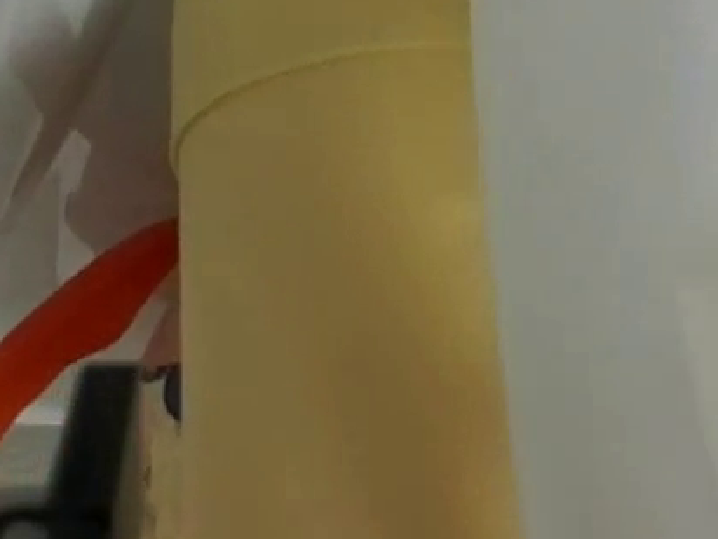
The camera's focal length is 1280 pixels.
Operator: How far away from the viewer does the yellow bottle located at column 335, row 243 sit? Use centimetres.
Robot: 23.1 cm
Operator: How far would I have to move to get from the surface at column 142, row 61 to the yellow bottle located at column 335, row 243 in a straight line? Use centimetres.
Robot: 12.3 cm
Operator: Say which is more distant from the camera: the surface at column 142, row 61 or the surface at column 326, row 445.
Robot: the surface at column 142, row 61
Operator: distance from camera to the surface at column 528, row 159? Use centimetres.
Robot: 19.9 cm
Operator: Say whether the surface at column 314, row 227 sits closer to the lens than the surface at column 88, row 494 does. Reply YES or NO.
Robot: NO
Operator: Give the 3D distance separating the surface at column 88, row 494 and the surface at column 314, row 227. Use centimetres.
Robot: 11.5 cm
